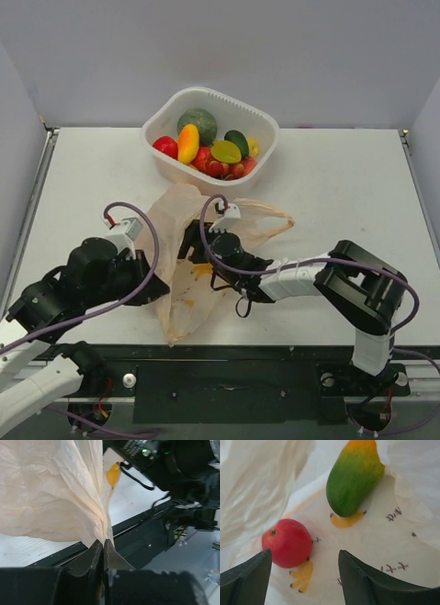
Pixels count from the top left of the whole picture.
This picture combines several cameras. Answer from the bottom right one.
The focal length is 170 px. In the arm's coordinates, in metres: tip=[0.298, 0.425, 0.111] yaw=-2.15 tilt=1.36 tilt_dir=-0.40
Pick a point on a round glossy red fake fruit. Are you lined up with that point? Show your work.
Round glossy red fake fruit: at (287, 543)
Going straight down, the gripper lands at: (357, 570)
Gap right in the picture: about -0.069 m
Gap up in the picture: about 0.038 m
Picture right, in the arm's axes = (cos(yaw), sin(yaw)) = (cos(-2.15), sin(-2.15)) = (-0.547, -0.837)
Picture up, in the arm's axes = (-sin(yaw), cos(yaw)) = (0.837, -0.547)
Move = gap right * picture right + gap up * picture up = -0.069 * (-0.547, -0.837) + 0.038 * (0.837, -0.547) = (0.070, 0.037) m
Goal = tip + move = (0.298, 0.425) + (0.070, 0.037) = (0.368, 0.462) m
Length of the move = sqrt(0.070^2 + 0.037^2) = 0.079 m
Lined up (within 0.02 m)? 0.079 >= 0.02, so no
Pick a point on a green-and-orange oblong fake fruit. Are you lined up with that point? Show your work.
Green-and-orange oblong fake fruit: at (353, 480)
Going straight down, the gripper lands at: (357, 570)
Gap right in the picture: about 0.032 m (measured parallel to the ground, though from here the point appears left of the landing spot)
Gap up in the picture: about 0.100 m
Picture right, in the arm's axes = (cos(yaw), sin(yaw)) = (cos(-2.15), sin(-2.15)) = (-0.547, -0.837)
Picture up, in the arm's axes = (-sin(yaw), cos(yaw)) = (0.837, -0.547)
Move = gap right * picture right + gap up * picture up = 0.032 * (-0.547, -0.837) + 0.100 * (0.837, -0.547) = (0.066, -0.081) m
Goal = tip + move = (0.298, 0.425) + (0.066, -0.081) = (0.364, 0.344) m
Length of the move = sqrt(0.066^2 + (-0.081)^2) = 0.104 m
Lined up (within 0.02 m)? 0.104 >= 0.02, so no
